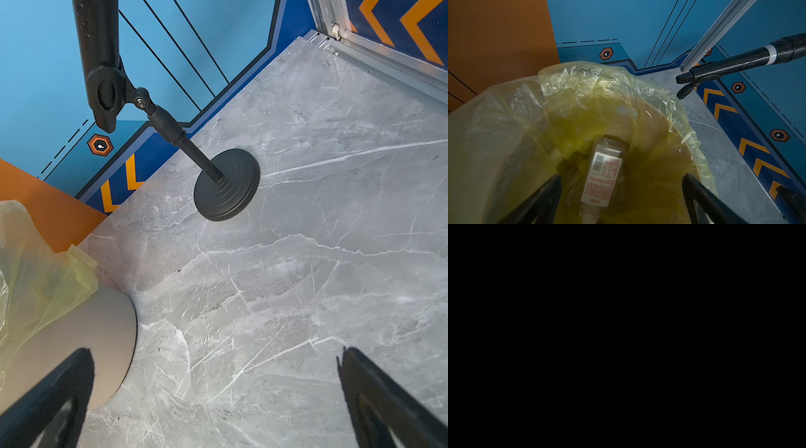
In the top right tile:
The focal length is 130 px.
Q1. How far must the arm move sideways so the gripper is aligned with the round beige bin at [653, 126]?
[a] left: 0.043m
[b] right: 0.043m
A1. [b]

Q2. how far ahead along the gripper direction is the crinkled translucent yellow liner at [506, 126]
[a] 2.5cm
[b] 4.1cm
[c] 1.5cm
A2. [a]

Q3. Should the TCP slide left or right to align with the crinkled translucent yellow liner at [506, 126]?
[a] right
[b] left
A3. [b]

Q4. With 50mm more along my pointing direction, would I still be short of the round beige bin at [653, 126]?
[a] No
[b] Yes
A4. [b]

